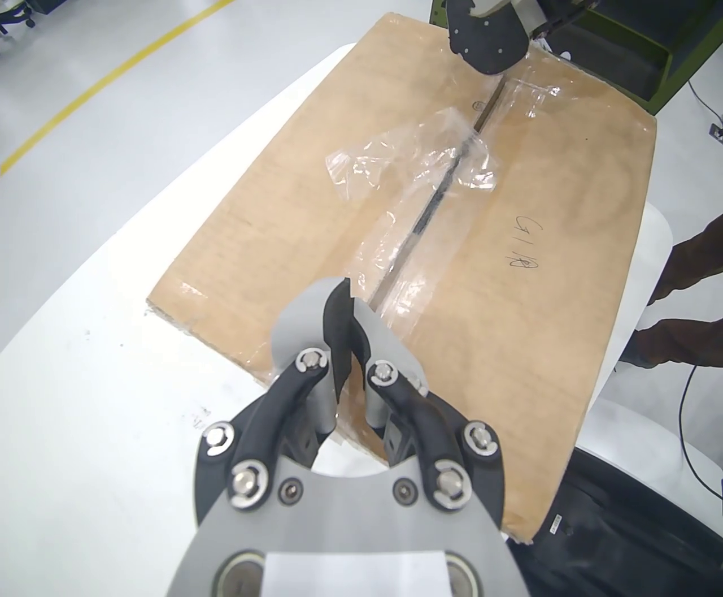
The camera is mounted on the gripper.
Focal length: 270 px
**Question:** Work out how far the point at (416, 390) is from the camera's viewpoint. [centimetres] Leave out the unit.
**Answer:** 8.4

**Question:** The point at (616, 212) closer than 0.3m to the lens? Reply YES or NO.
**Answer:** YES.

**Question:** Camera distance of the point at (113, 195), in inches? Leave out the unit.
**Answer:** 45.1

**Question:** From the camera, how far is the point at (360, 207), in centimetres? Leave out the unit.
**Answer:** 16.8

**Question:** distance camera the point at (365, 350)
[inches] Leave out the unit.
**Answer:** 4.1

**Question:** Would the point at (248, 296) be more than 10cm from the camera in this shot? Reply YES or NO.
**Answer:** YES.

